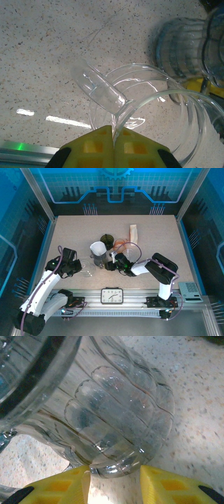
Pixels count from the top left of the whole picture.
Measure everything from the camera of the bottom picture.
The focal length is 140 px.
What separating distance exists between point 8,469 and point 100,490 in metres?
0.17

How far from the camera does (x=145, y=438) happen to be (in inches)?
4.15

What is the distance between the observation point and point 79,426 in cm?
9.1

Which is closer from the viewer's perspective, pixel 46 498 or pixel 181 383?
pixel 46 498

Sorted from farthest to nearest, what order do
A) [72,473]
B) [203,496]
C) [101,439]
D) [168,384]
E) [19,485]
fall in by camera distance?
1. [19,485]
2. [168,384]
3. [101,439]
4. [72,473]
5. [203,496]

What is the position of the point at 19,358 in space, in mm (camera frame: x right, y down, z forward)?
(-42, -28, 61)

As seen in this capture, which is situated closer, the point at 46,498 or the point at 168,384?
the point at 46,498

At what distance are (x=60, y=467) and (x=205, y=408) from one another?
15.3 cm

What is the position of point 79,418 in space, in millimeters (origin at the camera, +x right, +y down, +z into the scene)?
(-22, -2, 89)

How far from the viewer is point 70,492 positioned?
5.9 centimetres

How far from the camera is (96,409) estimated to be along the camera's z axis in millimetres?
91

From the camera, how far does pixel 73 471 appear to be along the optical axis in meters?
0.08

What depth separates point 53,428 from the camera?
0.287 feet

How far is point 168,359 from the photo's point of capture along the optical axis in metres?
0.13

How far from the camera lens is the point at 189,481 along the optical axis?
0.220 feet

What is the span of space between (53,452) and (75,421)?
0.10 m

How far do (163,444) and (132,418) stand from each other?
3.2cm
